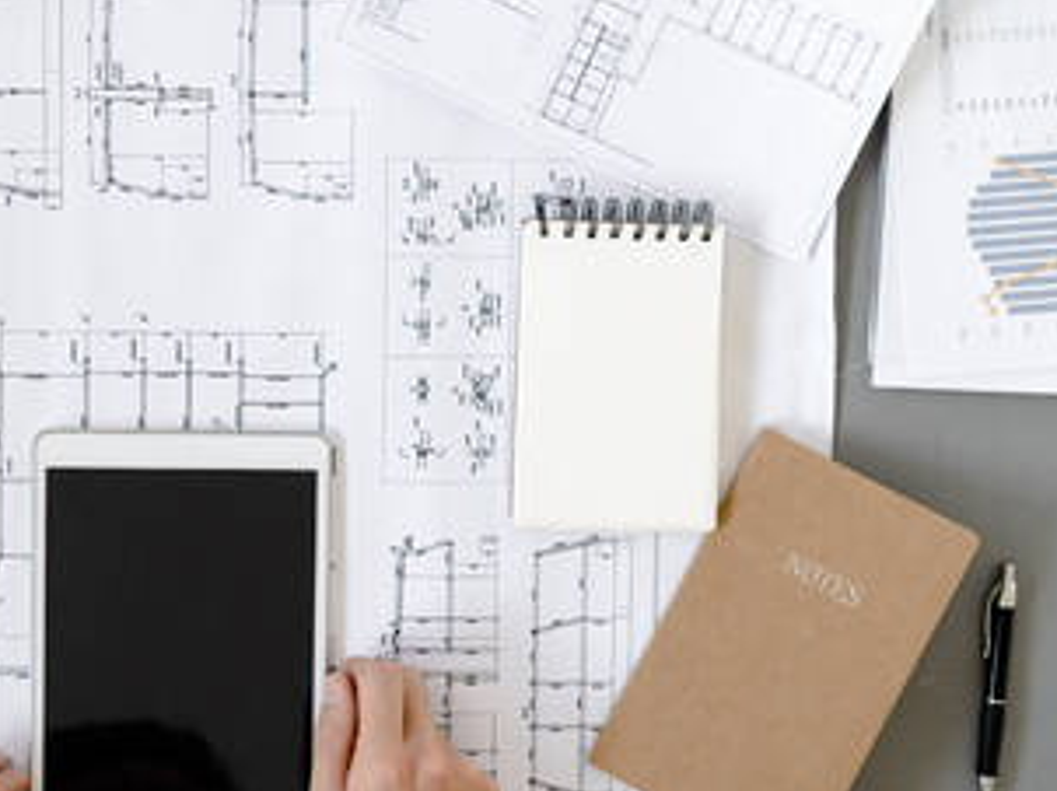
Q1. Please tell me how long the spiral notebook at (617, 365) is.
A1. It measures roughly 0.184 m.

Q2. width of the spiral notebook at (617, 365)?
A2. It's about 0.111 m across.

